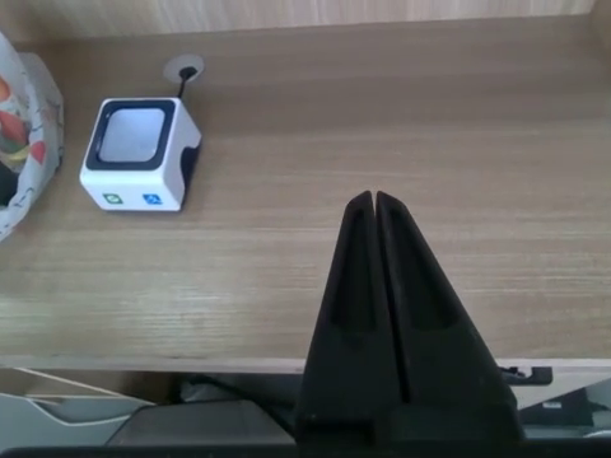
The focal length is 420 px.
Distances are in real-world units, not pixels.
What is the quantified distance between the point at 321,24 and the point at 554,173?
0.366 m

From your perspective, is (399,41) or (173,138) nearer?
(173,138)

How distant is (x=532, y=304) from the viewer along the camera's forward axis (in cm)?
37.0

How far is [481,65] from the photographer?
0.511 m

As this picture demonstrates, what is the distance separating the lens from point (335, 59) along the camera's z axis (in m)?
0.537

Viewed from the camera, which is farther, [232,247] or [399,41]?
[399,41]

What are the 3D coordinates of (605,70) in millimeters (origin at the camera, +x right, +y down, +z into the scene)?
(378, -200, 493)

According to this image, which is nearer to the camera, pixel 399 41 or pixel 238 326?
pixel 238 326

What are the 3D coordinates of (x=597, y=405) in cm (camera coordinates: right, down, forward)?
(70.0, 42.3, 94.2)

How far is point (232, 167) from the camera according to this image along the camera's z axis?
469 mm

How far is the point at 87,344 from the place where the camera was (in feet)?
1.274

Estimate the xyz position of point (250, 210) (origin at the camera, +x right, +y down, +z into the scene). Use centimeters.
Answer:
(-5.6, -2.0, 43.9)

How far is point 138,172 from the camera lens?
0.420 metres

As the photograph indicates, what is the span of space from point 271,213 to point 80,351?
213 mm

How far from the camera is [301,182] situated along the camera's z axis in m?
0.449

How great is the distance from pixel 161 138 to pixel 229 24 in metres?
0.260

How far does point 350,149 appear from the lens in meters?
0.465

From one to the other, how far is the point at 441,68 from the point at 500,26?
12.1 centimetres

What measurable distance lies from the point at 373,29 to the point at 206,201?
13.01 inches

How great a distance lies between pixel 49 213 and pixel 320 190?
0.290 meters

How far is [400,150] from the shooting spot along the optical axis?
45.9 centimetres
